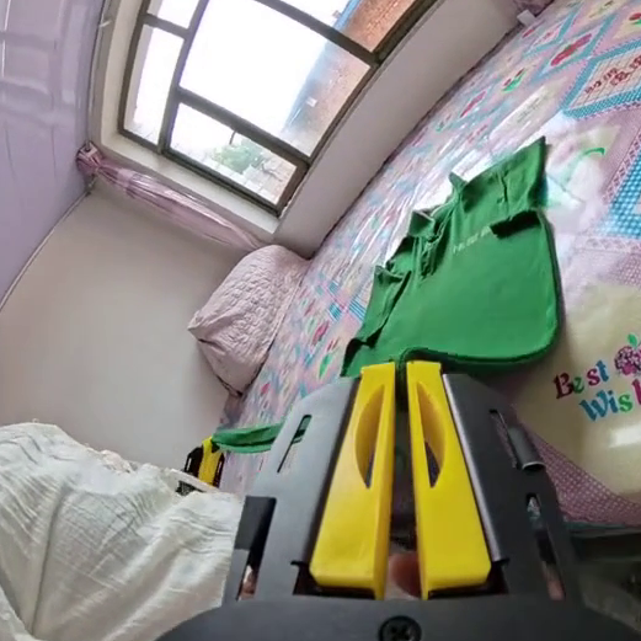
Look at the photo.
> what depth is pixel (228, 203) at
3.15 m
> Please estimate how far pixel (143, 186) lies from pixel (306, 258).
1.73 m
> hey which is further back, pixel (432, 79) or pixel (139, 197)
Pixel (139, 197)
> What distance is pixel (160, 271) from the camera at?
3.23 m
> Can you tell if pixel (190, 393) is more than 1 m away from the camera? Reply YES or NO.
YES
> Quick check: how far is pixel (432, 79) from pixel (139, 197)?
2.72 m
> What distance is pixel (143, 186) from the camera at?
3.02 m
> 8 m — is pixel (306, 258) closer than that to the camera? Reply YES or NO.
YES
